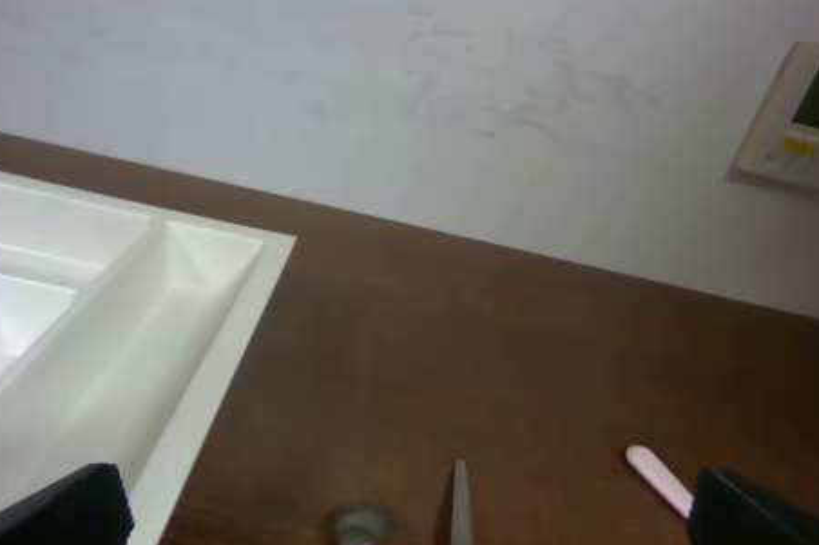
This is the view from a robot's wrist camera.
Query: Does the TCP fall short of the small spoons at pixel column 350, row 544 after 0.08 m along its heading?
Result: yes
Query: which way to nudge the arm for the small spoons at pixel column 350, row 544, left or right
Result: left
